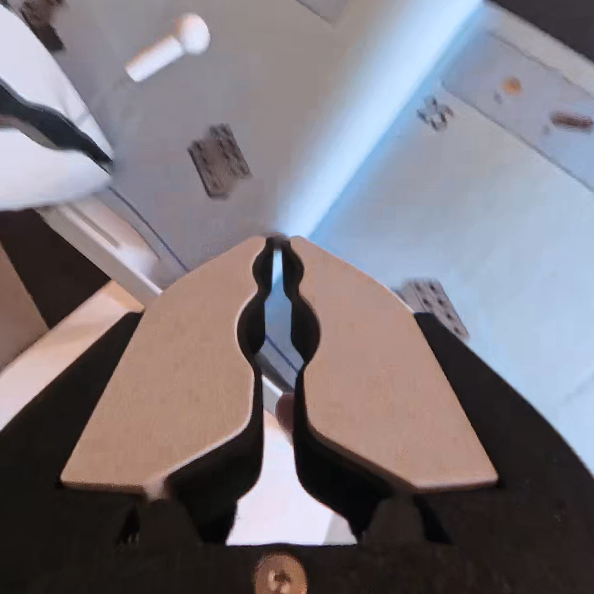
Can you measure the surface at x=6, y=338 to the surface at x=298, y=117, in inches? About 10.2 inches.
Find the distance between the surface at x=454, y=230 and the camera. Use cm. About 13.6 centimetres.
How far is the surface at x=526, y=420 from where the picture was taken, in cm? About 7.5 centimetres.
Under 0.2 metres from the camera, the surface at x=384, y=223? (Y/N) Y.
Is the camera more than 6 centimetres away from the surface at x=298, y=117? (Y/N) Y.
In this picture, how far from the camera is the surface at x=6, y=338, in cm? About 28.8 centimetres.
